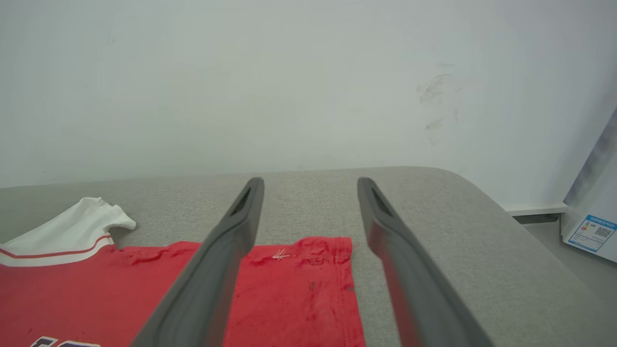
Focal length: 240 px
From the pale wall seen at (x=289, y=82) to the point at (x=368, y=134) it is 24cm.
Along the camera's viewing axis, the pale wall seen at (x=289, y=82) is 55cm out.
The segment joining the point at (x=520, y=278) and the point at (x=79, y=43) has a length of 88cm.
